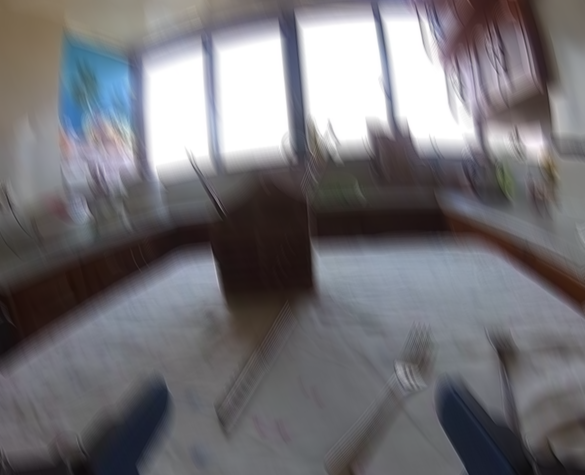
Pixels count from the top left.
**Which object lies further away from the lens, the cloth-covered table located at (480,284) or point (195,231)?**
Point (195,231)

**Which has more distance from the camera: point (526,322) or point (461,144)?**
Point (461,144)

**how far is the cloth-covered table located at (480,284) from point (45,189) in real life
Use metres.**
1.95 metres

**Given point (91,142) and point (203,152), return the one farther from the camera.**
Point (203,152)

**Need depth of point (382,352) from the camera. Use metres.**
0.29 metres

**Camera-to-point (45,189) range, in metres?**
1.41 metres

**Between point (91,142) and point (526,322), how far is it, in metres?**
2.48 metres

